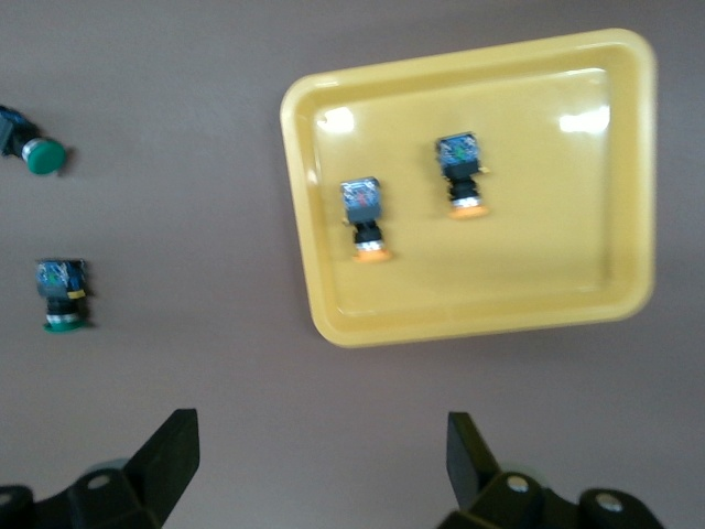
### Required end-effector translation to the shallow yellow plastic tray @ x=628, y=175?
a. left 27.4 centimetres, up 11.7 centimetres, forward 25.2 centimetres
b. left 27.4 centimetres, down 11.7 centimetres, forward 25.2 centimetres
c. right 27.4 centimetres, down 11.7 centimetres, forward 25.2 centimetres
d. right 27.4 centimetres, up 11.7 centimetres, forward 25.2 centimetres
d

